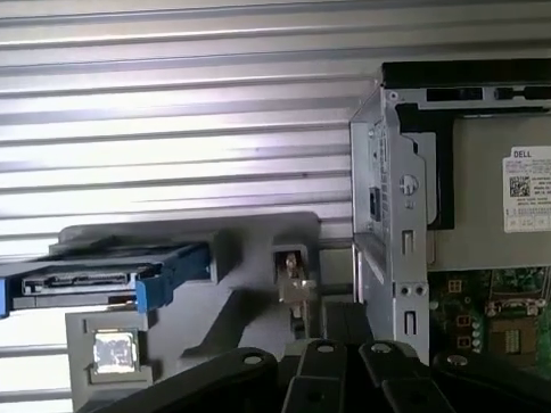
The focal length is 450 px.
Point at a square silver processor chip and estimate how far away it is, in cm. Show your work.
Location: (114, 347)
Endpoints: (93, 352), (137, 352)
Apparent span = 137 − 93 = 44 px
Real span ≈ 3.5 cm
Distance from the camera = focal length × real span / apparent span = 450 × 3.5 / 44 = 35.8 cm
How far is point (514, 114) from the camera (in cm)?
22.0
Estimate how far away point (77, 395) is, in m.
0.376
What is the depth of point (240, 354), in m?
0.113
